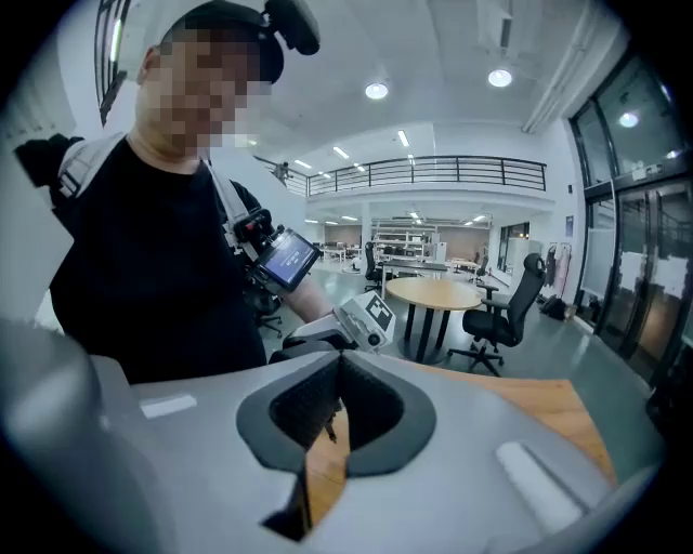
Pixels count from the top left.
The depth at the spot at pixel (x=267, y=282) is 0.3 m.
The spot at pixel (x=234, y=313) is at a depth of 0.2 m.
The spot at pixel (x=376, y=284) lies at a distance from the spot at pixel (x=457, y=189) of about 3.2 m.
The distance from the camera to the spot at pixel (x=355, y=316) is 0.2 m.
Checking the spot at pixel (x=436, y=290) against the spot at pixel (x=457, y=189), the one with less depth is the spot at pixel (x=436, y=290).
